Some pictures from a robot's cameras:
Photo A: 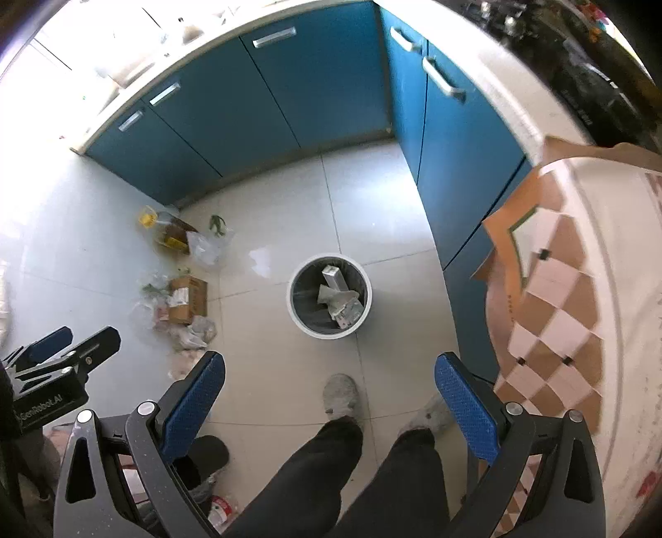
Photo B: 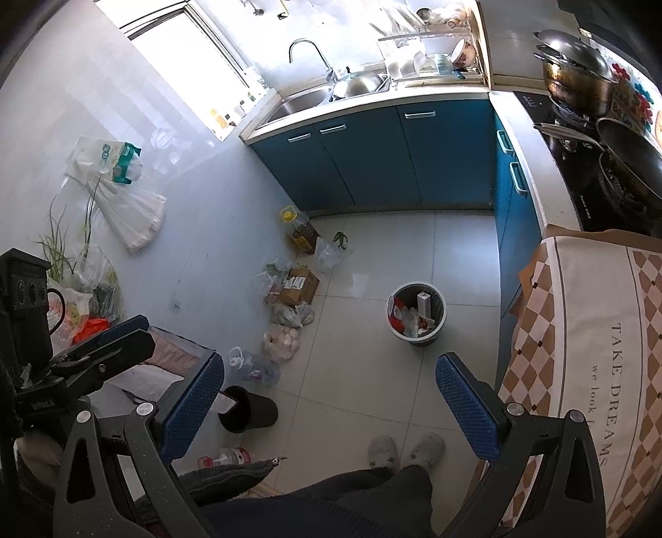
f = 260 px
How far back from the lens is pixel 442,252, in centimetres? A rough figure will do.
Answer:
126 centimetres from the camera.
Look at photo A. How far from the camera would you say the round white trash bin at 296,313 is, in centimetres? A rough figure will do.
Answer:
75 centimetres or so.
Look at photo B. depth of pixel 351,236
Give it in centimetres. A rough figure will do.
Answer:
Somewhere near 157 centimetres.
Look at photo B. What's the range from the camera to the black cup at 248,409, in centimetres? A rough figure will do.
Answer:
Maybe 113 centimetres.
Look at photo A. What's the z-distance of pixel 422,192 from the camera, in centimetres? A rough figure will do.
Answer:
It's 81 centimetres away.
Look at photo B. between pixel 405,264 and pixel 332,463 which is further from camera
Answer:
Pixel 405,264 is further away.
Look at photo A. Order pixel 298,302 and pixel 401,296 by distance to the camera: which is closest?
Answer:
The closer one is pixel 298,302.
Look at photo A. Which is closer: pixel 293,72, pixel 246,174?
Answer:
Pixel 293,72 sits closer.
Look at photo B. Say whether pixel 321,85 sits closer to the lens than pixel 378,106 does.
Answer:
No
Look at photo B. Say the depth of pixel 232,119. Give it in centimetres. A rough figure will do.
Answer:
Roughly 112 centimetres from the viewpoint.
